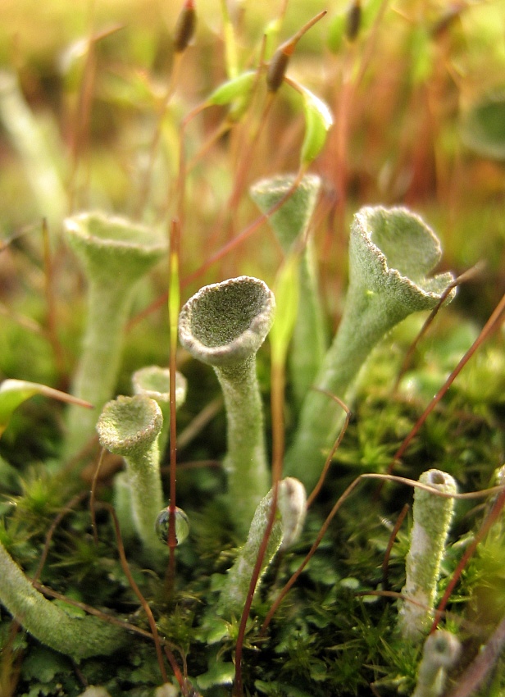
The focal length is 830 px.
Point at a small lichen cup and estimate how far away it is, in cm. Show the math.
Location: (368, 319)
Opposite edges: (297, 476), (415, 216)
Size in pixels = √((415 − 297)² + (476 − 216)²) = 286 px
Physical size ≈ 1.5 cm
Distance from the camera = focal length × physical size ÷ size in pixels = 830 × 1.5 ÷ 286 = 4.4 cm
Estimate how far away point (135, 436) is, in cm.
4.0
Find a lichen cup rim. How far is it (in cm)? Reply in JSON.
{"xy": [114, 232], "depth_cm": 5.1}
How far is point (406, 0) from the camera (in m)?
0.063
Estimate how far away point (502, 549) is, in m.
0.044
